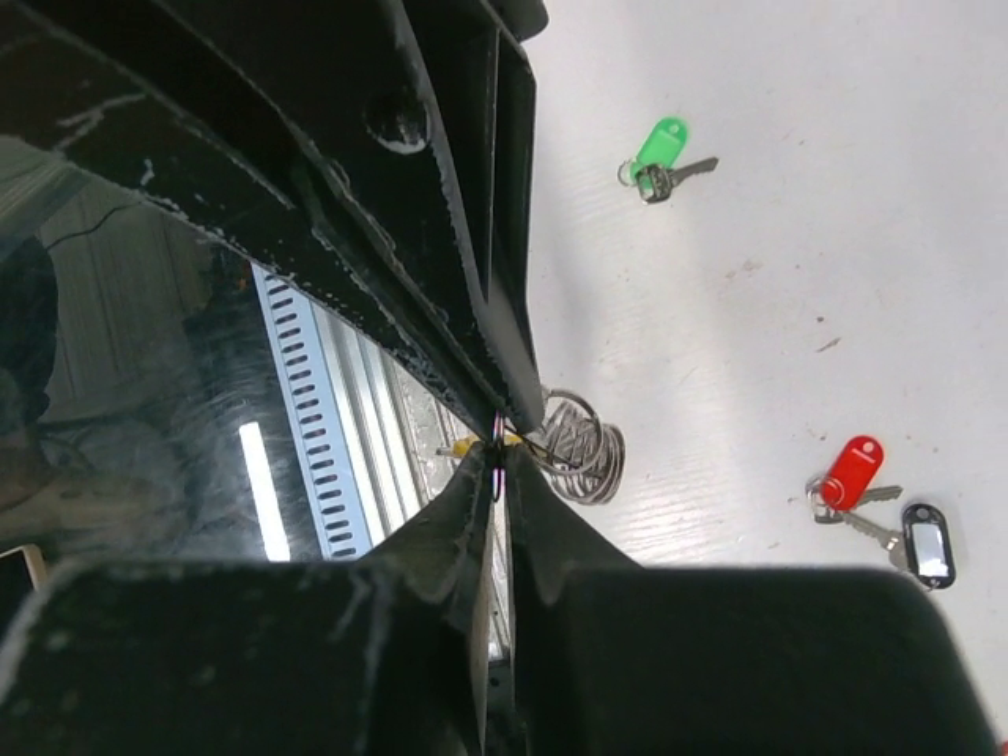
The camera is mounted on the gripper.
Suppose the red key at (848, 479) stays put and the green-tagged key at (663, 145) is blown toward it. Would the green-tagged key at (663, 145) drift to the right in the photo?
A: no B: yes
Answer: B
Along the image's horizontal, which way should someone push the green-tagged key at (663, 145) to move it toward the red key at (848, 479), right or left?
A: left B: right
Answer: B
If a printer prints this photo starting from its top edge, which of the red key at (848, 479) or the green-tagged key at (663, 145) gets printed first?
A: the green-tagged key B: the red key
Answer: A
